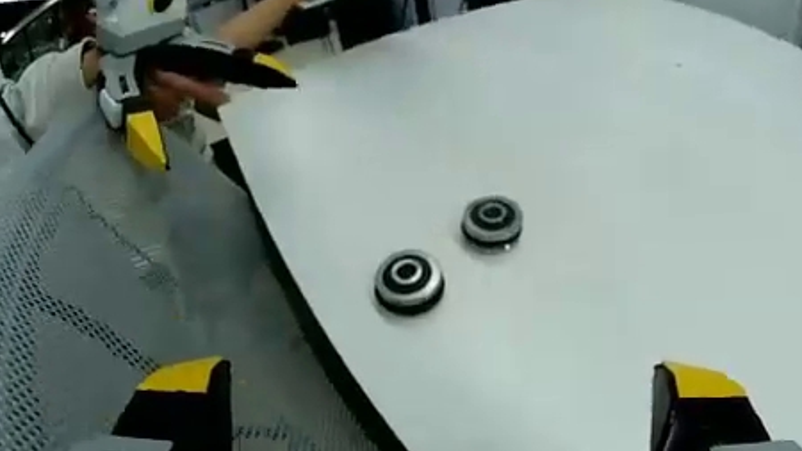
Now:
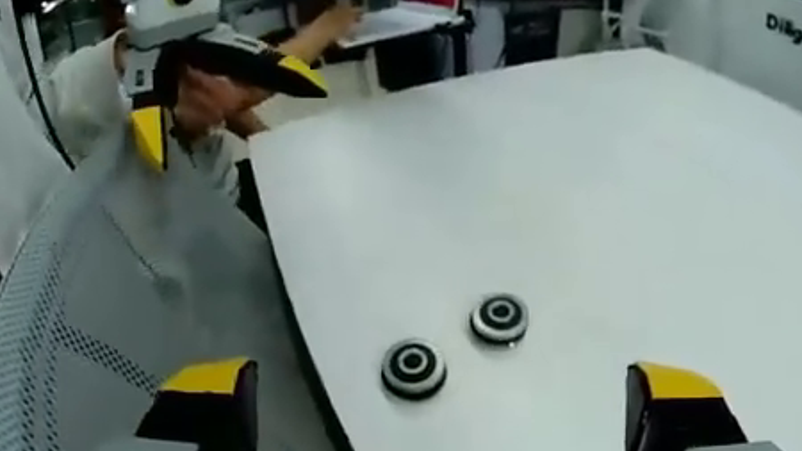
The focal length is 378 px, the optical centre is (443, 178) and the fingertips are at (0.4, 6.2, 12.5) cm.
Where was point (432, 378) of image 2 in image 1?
[428, 288]
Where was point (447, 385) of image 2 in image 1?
[444, 295]
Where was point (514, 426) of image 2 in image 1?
[522, 332]
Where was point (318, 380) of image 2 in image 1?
[307, 310]
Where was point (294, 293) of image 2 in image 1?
[277, 231]
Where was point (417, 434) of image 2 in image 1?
[418, 351]
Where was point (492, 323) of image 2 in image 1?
[485, 225]
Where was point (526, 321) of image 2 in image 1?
[520, 221]
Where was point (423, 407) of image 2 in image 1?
[420, 320]
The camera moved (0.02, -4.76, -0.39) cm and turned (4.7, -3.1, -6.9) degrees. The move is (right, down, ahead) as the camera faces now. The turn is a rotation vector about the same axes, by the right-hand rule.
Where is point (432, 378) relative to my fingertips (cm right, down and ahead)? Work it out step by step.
Match in image 1: (428, 288)
Lens distortion: too large to triangulate
Depth by eye ≈ 22.1 cm
Right of the camera ≈ -0.7 cm
Down from the camera ≈ 13.0 cm
Offset = (right, down, depth) - fingertips = (-0.7, 13.0, 22.1) - (0.4, 6.2, 12.5) = (-1.1, 6.8, 9.6) cm
Is that point where the fingertips would close? no
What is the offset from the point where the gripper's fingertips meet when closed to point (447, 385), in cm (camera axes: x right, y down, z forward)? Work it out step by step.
Match in image 1: (444, 295)
Lens distortion: too large to triangulate
Depth by eye ≈ 23.3 cm
Right of the camera ≈ 0.3 cm
Down from the camera ≈ 14.3 cm
Offset = (right, down, depth) - fingertips = (0.3, 14.3, 23.3) - (0.4, 6.2, 12.5) = (-0.1, 8.1, 10.8) cm
Is that point where the fingertips would close? no
